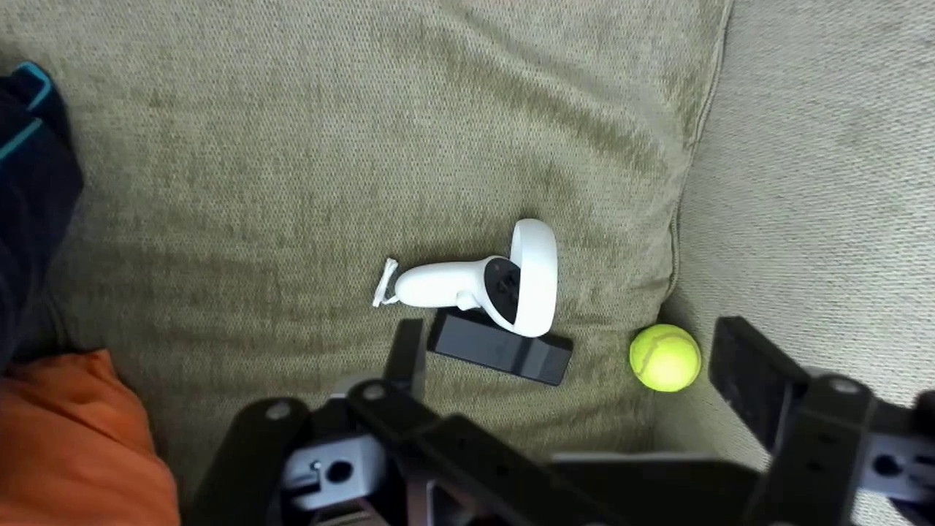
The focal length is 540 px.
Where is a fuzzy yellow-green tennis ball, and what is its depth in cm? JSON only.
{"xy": [663, 348], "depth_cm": 48.1}
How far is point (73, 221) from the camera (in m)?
0.405
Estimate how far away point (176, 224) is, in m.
0.414
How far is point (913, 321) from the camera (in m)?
0.322
